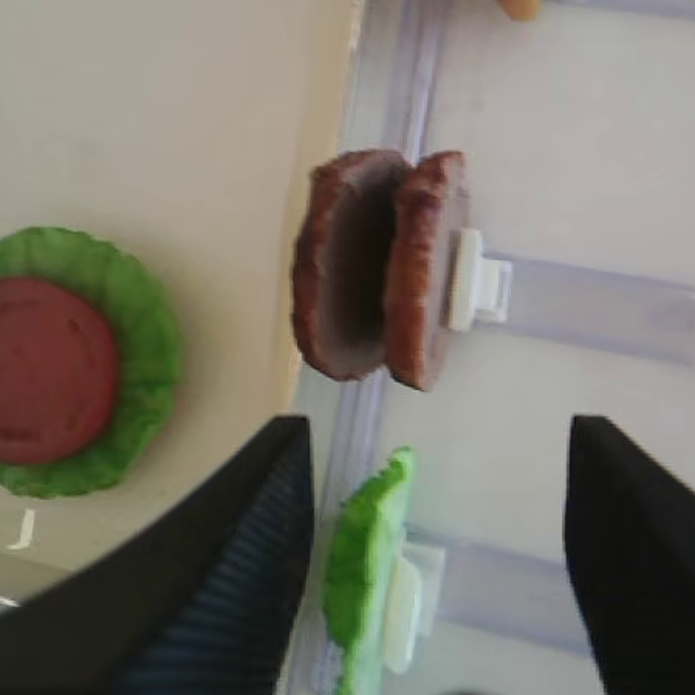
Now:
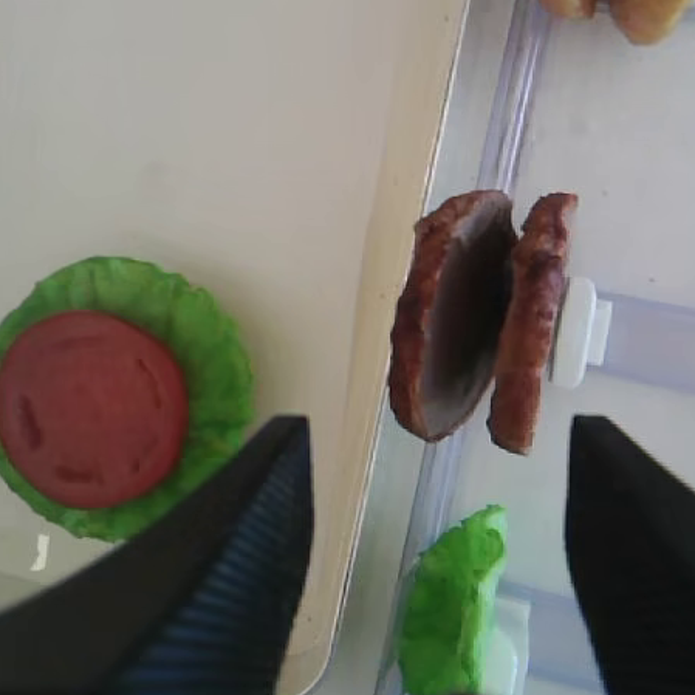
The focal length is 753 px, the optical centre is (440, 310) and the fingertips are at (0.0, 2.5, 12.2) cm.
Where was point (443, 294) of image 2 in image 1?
[338, 236]
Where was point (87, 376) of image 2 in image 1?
[24, 339]
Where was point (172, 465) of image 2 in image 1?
[106, 422]
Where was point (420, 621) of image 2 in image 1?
[342, 568]
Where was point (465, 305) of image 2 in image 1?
[364, 253]
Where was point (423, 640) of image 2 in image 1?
[344, 585]
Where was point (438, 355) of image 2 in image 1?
[337, 294]
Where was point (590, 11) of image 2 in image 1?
out of view
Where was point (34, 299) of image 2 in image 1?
out of view
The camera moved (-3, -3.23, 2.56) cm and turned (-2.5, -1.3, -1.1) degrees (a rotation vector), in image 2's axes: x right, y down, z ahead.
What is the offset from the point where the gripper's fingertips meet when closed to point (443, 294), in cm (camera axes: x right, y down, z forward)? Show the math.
In image 1: (338, 236)
Lens distortion: small
Without the rotation = (338, 236) rotated by (2.5, 1.3, 1.1) degrees = (357, 201)
Disparity in y = 201 − 294 = -93 px
Pixels from centre = 201 − 310 = -109 px
Depth = (focal length × move down − pixels from centre × move ahead) ÷ disparity = (753 × (-3.23) − (-109) × 2.56) ÷ (-93) = (-2432.19 − (-279.04)) ÷ (-93) = -2153.15 ÷ (-93) = 23.2 cm
Right of the camera = (x − centre x) × depth ÷ focal length = (443 − 440) × 23.2 ÷ 753 = 0.1 cm
Down from the camera = (y − centre y) × depth ÷ focal length = (294 − 310) × 23.2 ÷ 753 = -0.5 cm
Offset = (right, down, depth) − fingertips = (0.1, -0.5, 23.2) − (0.0, 2.5, 12.2) = (0.1, -3.0, 11.0) cm
Between the fingers? no
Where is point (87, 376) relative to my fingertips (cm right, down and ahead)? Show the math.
In image 1: (24, 339)
Lens distortion: small
Without the rotation = (24, 339) rotated by (2.5, 1.3, 1.1) degrees = (46, 298)
Disparity in y = 298 − 376 = -78 px
Pixels from centre = 298 − 310 = -12 px
Depth = (focal length × move down − pixels from centre × move ahead) ÷ disparity = (753 × (-3.23) − (-12) × 2.56) ÷ (-78) = (-2432.19 − (-30.72)) ÷ (-78) = -2401.47 ÷ (-78) = 30.8 cm
Right of the camera = (x − centre x) × depth ÷ focal length = (87 − 440) × 30.8 ÷ 753 = -14.4 cm
Down from the camera = (y − centre y) × depth ÷ focal length = (376 − 310) × 30.8 ÷ 753 = 2.7 cm
Offset = (right, down, depth) − fingertips = (-14.4, 2.7, 30.8) − (0.0, 2.5, 12.2) = (-14.4, 0.2, 18.6) cm
Between the fingers? no
